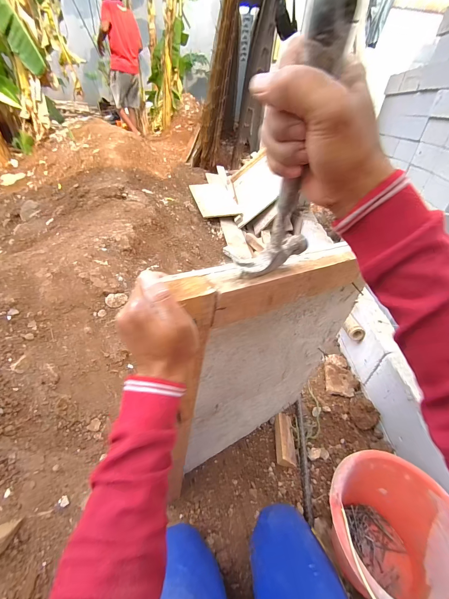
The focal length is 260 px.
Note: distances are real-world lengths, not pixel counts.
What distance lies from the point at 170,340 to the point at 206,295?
0.07 m

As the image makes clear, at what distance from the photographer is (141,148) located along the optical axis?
7.936ft

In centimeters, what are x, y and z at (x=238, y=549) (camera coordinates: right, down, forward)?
(3.4, 63.1, 66.2)

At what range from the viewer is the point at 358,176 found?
7.89 inches

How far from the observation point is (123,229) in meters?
1.30

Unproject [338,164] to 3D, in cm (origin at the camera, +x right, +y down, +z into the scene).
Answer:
(8.4, -9.9, 19.3)

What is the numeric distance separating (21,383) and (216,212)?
1774 mm

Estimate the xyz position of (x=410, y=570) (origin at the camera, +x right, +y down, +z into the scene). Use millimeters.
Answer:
(459, 669, 645)

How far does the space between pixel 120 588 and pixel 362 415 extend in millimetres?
934

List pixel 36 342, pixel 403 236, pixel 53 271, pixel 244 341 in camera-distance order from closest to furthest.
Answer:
pixel 403 236, pixel 244 341, pixel 36 342, pixel 53 271

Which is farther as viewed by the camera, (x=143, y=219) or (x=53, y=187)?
(x=53, y=187)

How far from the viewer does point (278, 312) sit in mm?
487

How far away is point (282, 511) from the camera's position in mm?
616

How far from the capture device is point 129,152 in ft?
7.20

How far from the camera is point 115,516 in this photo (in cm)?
23.0

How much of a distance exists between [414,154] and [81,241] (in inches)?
69.69

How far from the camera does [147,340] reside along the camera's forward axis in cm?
25.9

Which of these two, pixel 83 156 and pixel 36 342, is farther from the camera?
pixel 83 156

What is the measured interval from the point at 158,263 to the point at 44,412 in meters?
0.74

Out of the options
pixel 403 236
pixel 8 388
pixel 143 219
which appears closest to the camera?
pixel 403 236

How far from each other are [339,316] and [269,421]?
472 mm

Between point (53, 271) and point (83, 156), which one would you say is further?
point (83, 156)

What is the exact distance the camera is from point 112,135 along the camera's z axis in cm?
234.2
